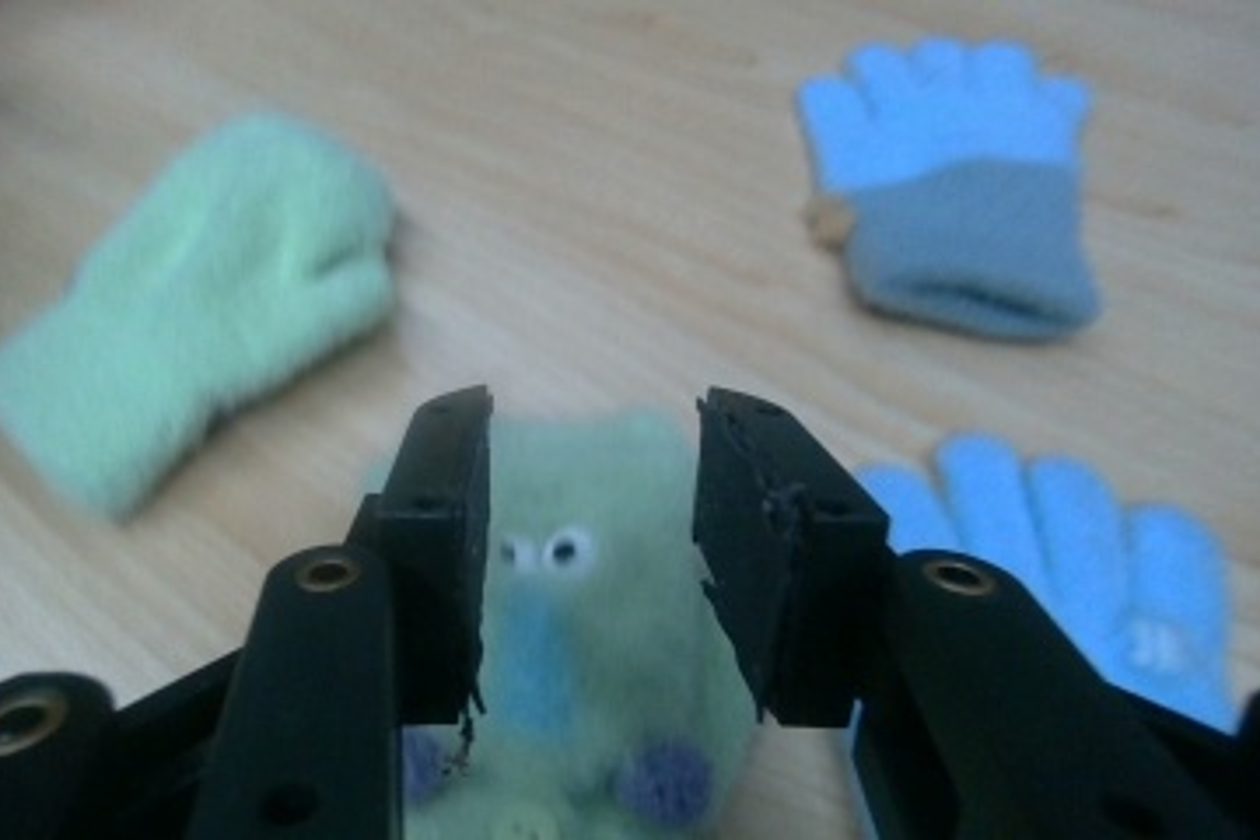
Operator: What distance is the purple pompom at column 663, row 782 from the camera at? [centimetres]
Robot: 11.1
Operator: What is the length of the green mitten at column 229, row 281 at its widest or tallest, whichever is longer? [centimetres]
Robot: 10.6
